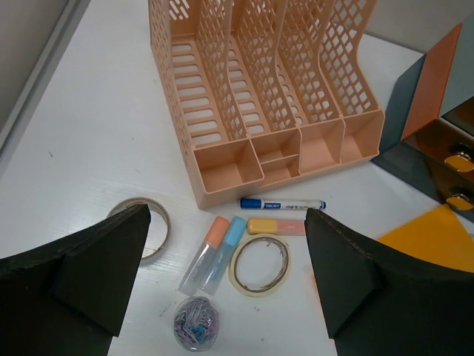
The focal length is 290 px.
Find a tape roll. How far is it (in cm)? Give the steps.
Position in the image: (269, 288)
Endpoints: (249, 295), (270, 234)
Size in pixels = sqrt((270 - 249)^2 + (295 - 234)^2) = 65 px
Physical size ≈ 9.2 cm
Depth = focal length * physical size / size in pixels = 290 * 9.2 / 65 = 41.0 cm
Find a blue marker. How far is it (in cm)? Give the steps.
Position in the image: (247, 203)
Endpoints: (240, 203), (326, 205)
Size in pixels = sqrt((326 - 240)^2 + (205 - 203)^2) = 86 px
Physical size ≈ 14.5 cm
Depth = focal length * physical size / size in pixels = 290 * 14.5 / 86 = 48.9 cm
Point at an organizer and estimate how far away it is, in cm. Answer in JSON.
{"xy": [274, 105], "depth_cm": 50.6}
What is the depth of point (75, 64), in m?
0.479
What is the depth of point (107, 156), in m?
0.440
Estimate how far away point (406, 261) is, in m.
0.079
